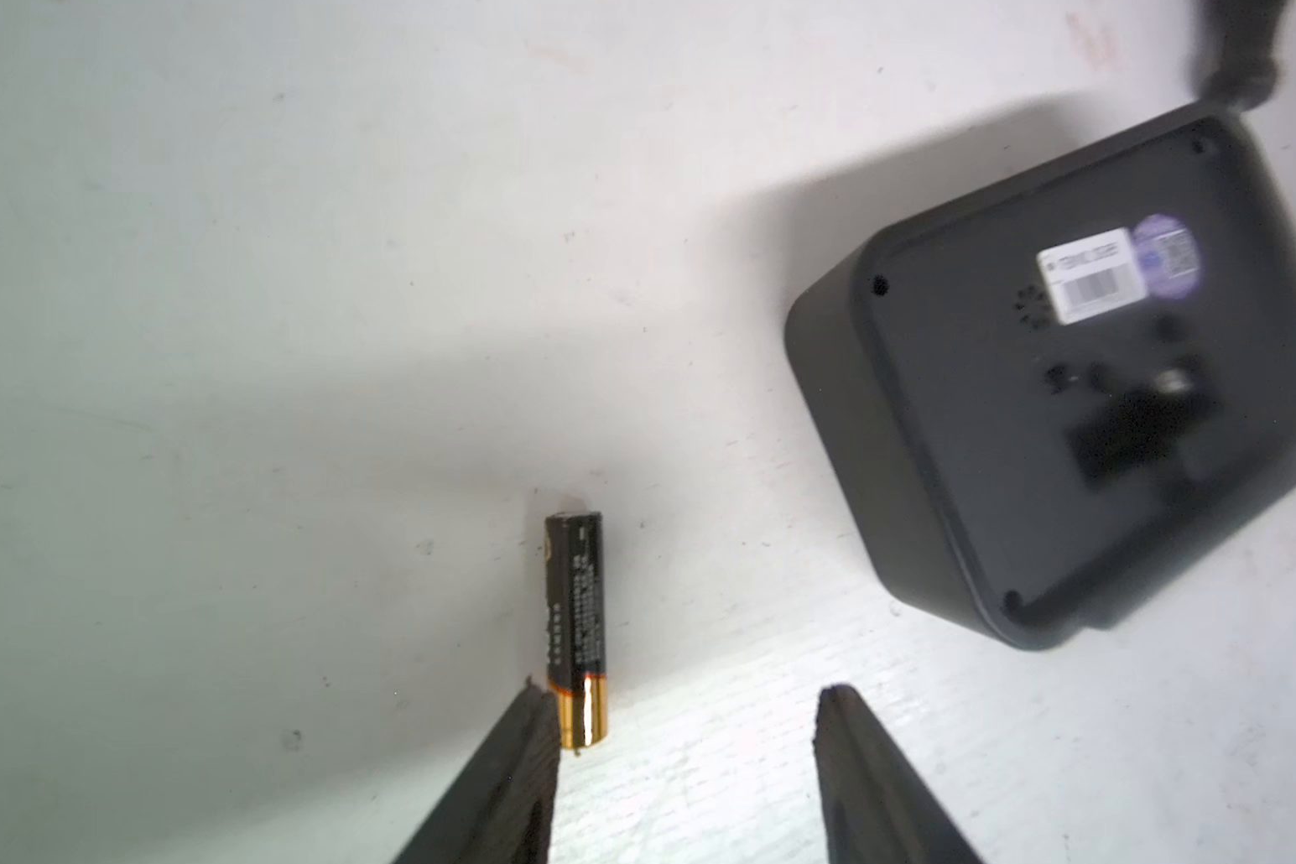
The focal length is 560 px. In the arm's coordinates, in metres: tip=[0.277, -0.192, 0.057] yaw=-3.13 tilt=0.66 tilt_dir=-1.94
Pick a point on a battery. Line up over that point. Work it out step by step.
Battery: at (577, 629)
Spot straight below the gripper: (637, 629)
Gap right in the image ≈ -0.016 m
Gap up in the image ≈ 0.004 m
Image right, in the arm's axes = (cos(yaw), sin(yaw)) = (cos(-3.13), sin(-3.13)) = (-1.000, -0.012)
Image up, in the arm's axes = (-sin(yaw), cos(yaw)) = (0.012, -1.000)
Move = gap right * image right + gap up * image up = -0.016 * (-1.000, -0.012) + 0.004 * (0.012, -1.000) = (0.016, -0.004) m
Target = tip + move = (0.277, -0.192) + (0.016, -0.004) = (0.293, -0.196) m
Length of the move = sqrt(0.016^2 + (-0.004)^2) = 0.016 m
Lined up before the move (within 0.02 m)? 0.016 < 0.02, so yes
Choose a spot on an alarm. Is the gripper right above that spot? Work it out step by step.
Alarm: at (1074, 384)
Spot straight below the gripper: (637, 629)
Gap right in the image ≈ 0.107 m
Gap up in the image ≈ 0.058 m
Image right, in the arm's axes = (cos(yaw), sin(yaw)) = (cos(-3.13), sin(-3.13)) = (-1.000, -0.012)
Image up, in the arm's axes = (-sin(yaw), cos(yaw)) = (0.012, -1.000)
Move = gap right * image right + gap up * image up = 0.107 * (-1.000, -0.012) + 0.058 * (0.012, -1.000) = (-0.106, -0.059) m
Target = tip + move = (0.277, -0.192) + (-0.106, -0.059) = (0.171, -0.251) m
Length of the move = sqrt((-0.106)^2 + (-0.059)^2) = 0.121 m
Lined up (within 0.02 m)? 0.121 >= 0.02, so no
